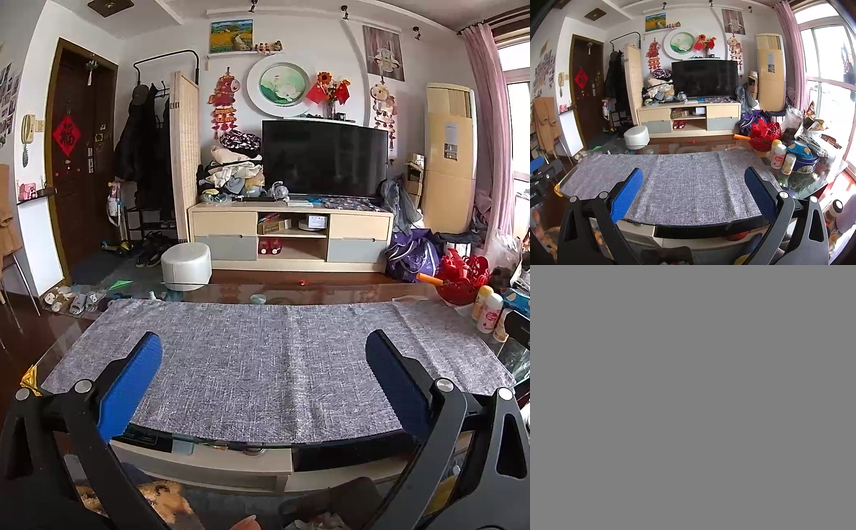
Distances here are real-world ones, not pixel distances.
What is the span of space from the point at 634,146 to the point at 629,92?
759mm

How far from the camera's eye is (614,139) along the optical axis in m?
1.837

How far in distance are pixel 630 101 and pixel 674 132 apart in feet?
2.601

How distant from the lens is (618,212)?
63mm

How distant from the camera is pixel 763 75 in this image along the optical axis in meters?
1.576

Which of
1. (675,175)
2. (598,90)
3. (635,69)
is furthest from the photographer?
(598,90)

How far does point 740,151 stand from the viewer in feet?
2.032

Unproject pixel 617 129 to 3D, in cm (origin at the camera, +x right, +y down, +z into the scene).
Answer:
(-143.6, -8.8, 209.5)

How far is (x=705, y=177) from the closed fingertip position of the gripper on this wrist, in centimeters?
36.7

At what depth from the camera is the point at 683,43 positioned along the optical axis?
1.739 m

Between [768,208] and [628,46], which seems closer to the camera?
[768,208]

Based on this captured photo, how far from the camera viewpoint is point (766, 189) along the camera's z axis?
0.231 feet

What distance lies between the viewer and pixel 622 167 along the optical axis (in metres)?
0.537

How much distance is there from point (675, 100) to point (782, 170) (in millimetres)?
1747

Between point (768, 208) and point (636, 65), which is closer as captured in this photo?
point (768, 208)

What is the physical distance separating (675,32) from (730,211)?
2434 millimetres

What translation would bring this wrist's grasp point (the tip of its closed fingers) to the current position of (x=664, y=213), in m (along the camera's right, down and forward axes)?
(-0.085, 0.203, 0.191)

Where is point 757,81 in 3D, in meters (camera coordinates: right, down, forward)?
(1.037, -0.846, 1.699)

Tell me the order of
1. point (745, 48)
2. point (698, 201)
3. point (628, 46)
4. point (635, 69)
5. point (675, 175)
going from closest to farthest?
point (698, 201)
point (675, 175)
point (628, 46)
point (635, 69)
point (745, 48)

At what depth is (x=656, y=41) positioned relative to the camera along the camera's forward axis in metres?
1.707

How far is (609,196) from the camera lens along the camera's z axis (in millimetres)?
64

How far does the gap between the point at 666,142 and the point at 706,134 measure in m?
0.564

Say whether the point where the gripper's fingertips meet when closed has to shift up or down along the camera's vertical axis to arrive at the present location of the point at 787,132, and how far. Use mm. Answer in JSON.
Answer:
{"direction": "up", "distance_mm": 45}

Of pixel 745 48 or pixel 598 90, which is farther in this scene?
pixel 598 90

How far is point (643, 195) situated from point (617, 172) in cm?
22.5

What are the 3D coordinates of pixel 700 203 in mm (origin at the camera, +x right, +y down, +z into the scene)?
(25, 220, 352)

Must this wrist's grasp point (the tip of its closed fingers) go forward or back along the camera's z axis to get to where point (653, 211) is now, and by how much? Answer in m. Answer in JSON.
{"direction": "forward", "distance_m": 0.193}
